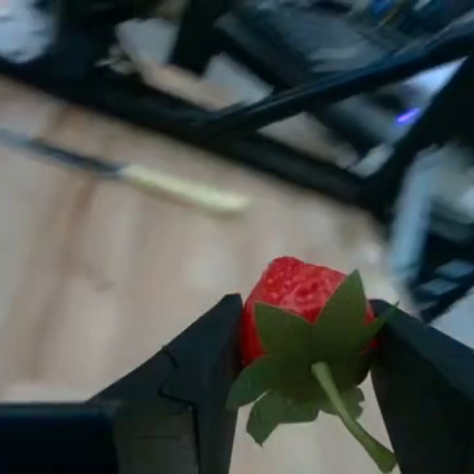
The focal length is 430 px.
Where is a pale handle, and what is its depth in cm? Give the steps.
Position in the image: (187, 191)
Opposite edges: (122, 172), (246, 208)
Apparent size = sqrt((246 - 122)^2 + (208 - 172)^2) = 129 px
Physical size ≈ 11.2 cm
Distance = focal length * physical size / apparent size = 430 * 11.2 / 129 = 37.3 cm
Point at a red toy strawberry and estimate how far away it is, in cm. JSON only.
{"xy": [310, 323], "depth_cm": 8.5}
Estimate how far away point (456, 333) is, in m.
2.047
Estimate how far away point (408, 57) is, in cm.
40.2
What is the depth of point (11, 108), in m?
0.351
